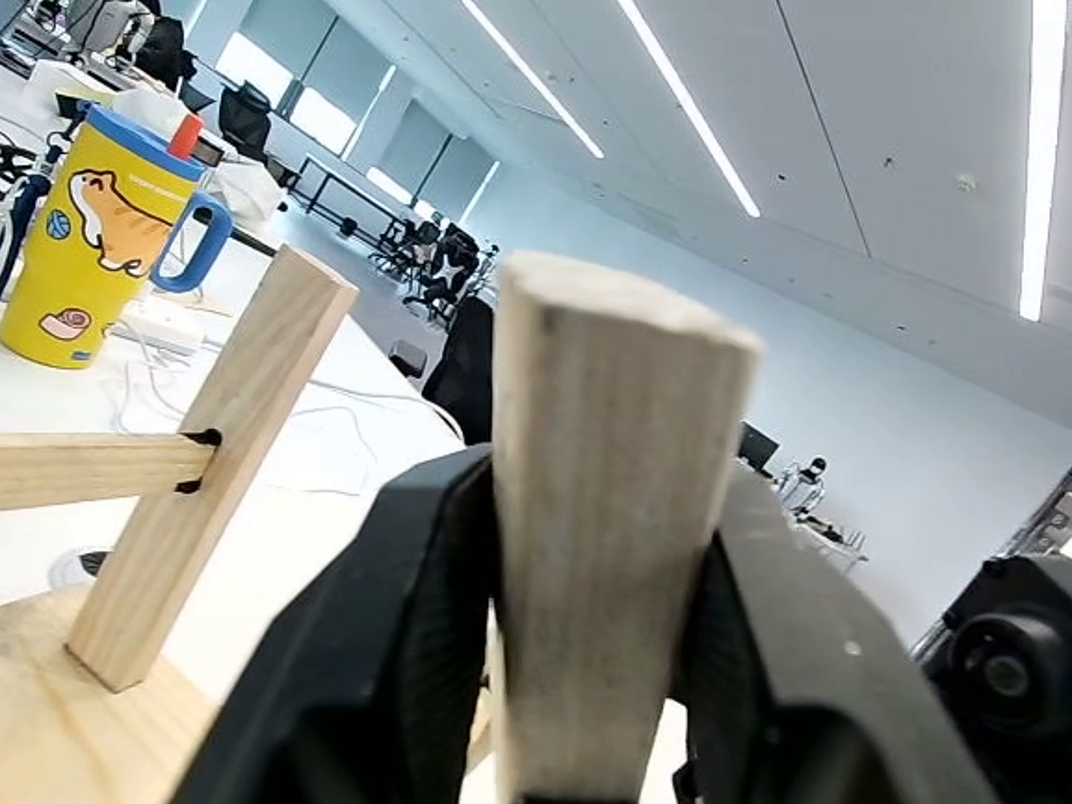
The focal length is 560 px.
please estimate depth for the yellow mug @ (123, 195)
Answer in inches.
Approximately 17.5 in.
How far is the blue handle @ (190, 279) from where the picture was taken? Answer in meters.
Approximately 0.552 m.
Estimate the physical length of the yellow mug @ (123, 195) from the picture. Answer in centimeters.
Approximately 20.5 cm.
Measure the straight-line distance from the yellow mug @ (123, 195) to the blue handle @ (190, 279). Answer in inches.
Approximately 4.6 in.
